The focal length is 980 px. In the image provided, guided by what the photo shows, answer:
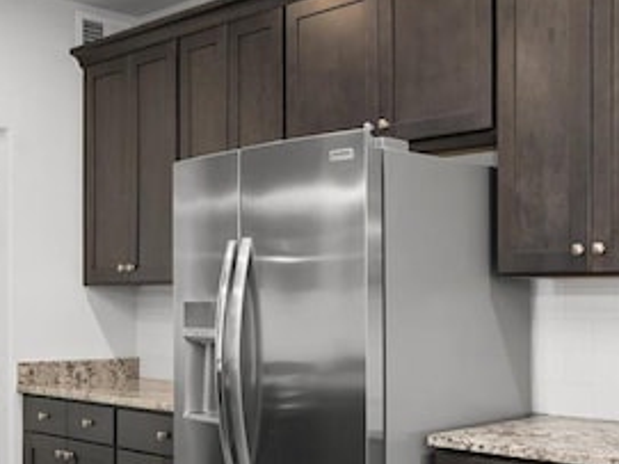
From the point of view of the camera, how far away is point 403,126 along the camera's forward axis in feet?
11.0

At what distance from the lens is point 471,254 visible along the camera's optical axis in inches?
121

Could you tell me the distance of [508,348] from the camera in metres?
3.24

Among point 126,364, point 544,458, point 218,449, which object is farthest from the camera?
point 126,364

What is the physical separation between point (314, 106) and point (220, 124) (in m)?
0.60

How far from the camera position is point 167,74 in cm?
451

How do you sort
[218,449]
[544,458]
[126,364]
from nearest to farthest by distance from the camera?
[544,458] → [218,449] → [126,364]

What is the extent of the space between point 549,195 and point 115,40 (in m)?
2.60

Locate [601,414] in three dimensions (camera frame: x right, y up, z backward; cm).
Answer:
(97, -61, -316)

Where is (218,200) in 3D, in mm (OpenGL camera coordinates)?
(-295, 101, -3301)

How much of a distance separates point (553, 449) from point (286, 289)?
3.08ft

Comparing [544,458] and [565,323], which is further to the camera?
[565,323]

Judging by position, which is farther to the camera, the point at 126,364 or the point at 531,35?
the point at 126,364

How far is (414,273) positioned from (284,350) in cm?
47

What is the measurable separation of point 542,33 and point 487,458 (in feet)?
4.23

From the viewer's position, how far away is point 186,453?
336 cm

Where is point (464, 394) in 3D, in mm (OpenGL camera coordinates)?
(490, -511, -3047)

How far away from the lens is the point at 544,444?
2.64m

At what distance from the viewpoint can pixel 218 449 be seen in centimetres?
322

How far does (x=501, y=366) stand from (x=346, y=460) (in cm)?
70

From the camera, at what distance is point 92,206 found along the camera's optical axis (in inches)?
196

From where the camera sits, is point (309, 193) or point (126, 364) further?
point (126, 364)

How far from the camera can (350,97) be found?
3597 mm
